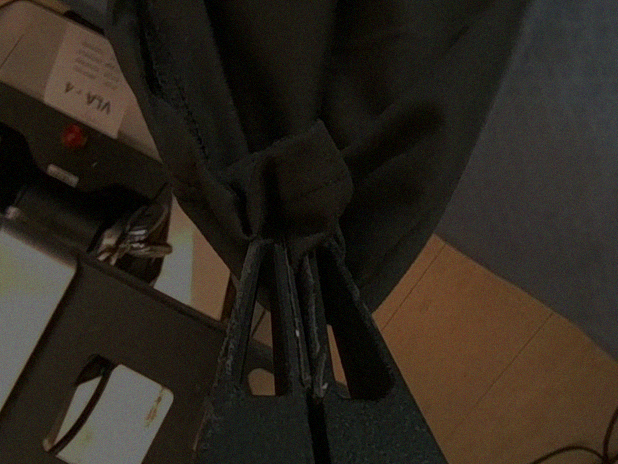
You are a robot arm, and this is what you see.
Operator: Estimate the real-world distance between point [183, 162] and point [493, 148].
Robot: 0.149 meters
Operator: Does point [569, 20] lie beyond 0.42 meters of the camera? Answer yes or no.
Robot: No
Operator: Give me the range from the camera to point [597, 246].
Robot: 0.238 meters
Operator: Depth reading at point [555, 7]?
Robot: 0.201 meters
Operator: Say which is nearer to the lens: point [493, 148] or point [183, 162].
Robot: Point [183, 162]
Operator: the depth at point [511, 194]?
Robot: 0.245 meters
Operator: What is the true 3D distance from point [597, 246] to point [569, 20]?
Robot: 0.099 meters
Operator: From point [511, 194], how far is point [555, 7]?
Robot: 0.081 meters
